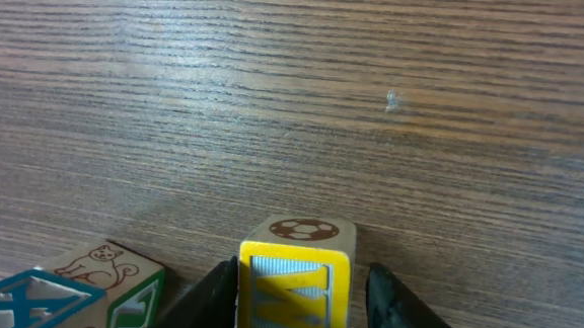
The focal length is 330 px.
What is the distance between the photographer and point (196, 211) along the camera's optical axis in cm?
12.7

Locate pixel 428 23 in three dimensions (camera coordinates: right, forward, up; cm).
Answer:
(4.4, 10.3, 4.5)

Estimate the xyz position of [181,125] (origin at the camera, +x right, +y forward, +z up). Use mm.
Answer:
(-42, 126, 15)

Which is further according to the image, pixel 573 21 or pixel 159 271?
pixel 159 271

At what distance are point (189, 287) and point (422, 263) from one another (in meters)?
0.088

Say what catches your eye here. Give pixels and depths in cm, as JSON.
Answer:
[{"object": "green letter", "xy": [134, 311], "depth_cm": 11.8}, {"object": "yellow-faced cube", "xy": [289, 290], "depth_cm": 8.6}]

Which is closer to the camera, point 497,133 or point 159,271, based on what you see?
point 497,133

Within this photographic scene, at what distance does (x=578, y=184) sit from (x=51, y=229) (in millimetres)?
198

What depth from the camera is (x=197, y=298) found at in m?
0.071

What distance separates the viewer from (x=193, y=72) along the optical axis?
123mm

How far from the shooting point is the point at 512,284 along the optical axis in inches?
4.08

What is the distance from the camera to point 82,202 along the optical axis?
0.457 feet

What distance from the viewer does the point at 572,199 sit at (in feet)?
0.321

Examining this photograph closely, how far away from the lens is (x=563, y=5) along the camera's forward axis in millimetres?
94

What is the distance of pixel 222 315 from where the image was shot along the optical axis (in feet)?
0.267

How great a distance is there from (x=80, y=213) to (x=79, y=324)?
5.8 centimetres

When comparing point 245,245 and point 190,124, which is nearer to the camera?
point 245,245
